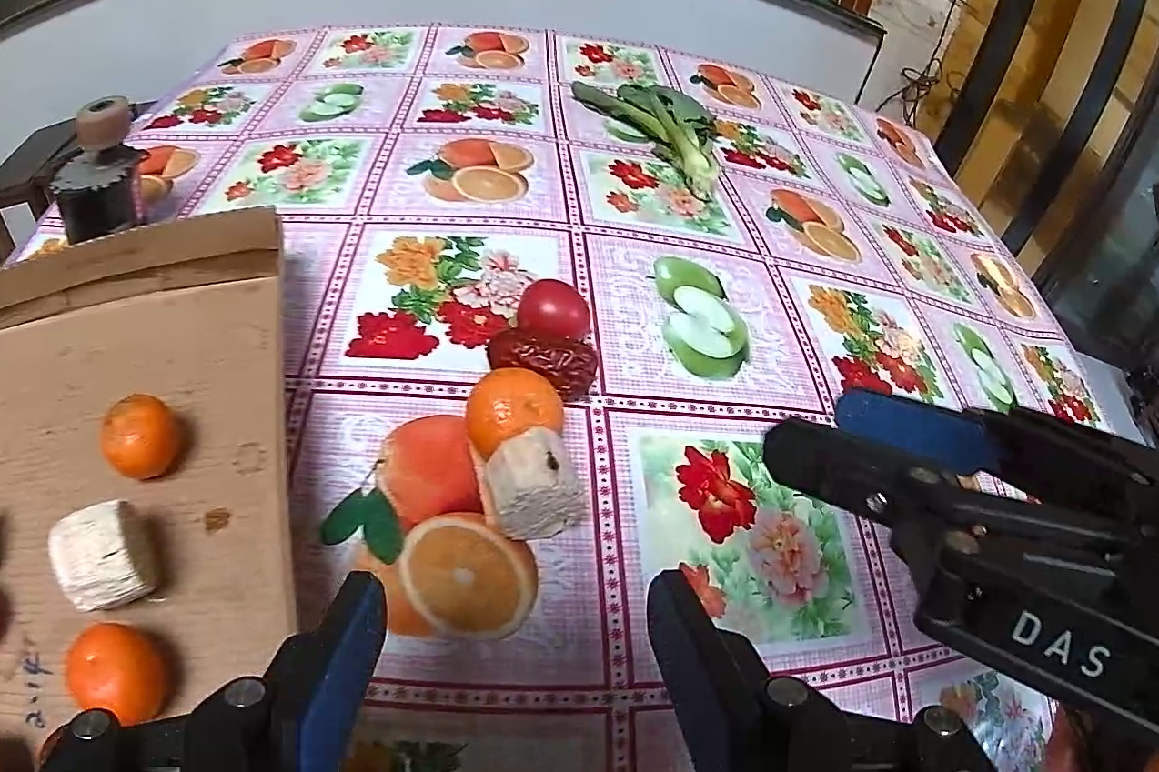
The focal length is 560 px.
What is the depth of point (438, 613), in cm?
17.9
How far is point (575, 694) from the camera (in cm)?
16.8
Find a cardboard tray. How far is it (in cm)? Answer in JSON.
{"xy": [196, 332], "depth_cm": 23.0}
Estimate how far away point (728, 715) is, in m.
0.07
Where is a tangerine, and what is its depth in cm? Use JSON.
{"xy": [513, 411], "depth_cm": 19.5}
